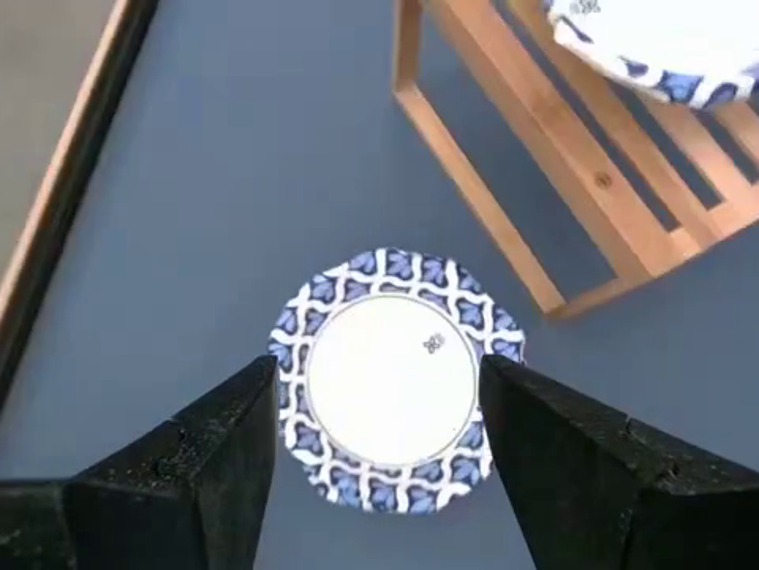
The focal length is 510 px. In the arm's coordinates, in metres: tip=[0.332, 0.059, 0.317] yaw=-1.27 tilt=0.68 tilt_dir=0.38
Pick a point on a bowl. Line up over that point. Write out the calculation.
Bowl: at (702, 53)
Going straight down, the gripper lands at: (374, 443)
Error right in the image ≈ 0.187 m
Error up in the image ≈ 0.200 m
Image right, in the arm's axes = (cos(yaw), sin(yaw)) = (cos(-1.27), sin(-1.27)) = (0.296, -0.955)
Image up, in the arm's axes = (-sin(yaw), cos(yaw)) = (0.955, 0.296)
Move = error right × image right + error up × image up = 0.187 × (0.296, -0.955) + 0.200 × (0.955, 0.296) = (0.246, -0.119) m
New position = tip + move = (0.332, 0.059) + (0.246, -0.119) = (0.578, -0.060) m
Length of the move = √(0.246² + (-0.119)²) = 0.273 m
Lined up before the move (within 0.02 m)? 0.273 ≥ 0.02, so no
